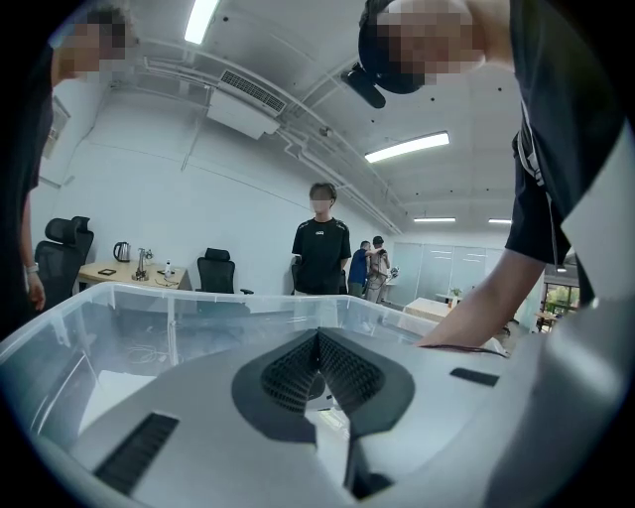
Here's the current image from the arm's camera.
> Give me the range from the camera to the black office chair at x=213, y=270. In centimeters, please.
Around 178.1 centimeters.
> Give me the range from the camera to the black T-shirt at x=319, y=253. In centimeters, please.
Around 125.1 centimeters.
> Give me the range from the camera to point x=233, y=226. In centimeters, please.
Around 210.3 centimeters.
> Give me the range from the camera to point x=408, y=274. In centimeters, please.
Around 503.2 centimeters.
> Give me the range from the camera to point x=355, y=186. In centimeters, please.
Around 364.6 centimeters.
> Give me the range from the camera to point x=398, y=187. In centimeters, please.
Around 419.2 centimeters.
